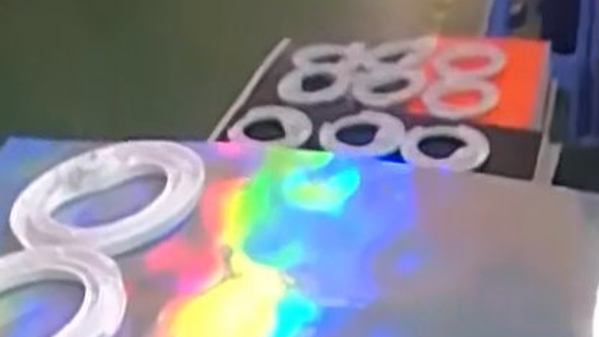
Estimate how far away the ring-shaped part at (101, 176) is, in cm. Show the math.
Opposite edges: (11, 232), (204, 164)
Real size: about 14.1 cm
Size in the image = sqrt((204 - 11)^2 + (232 - 164)^2) = 205 px
Focal length: about 1000 px
Distance = focal length * real size / size in the image = 1000 * 14.1 / 205 = 68.8 cm
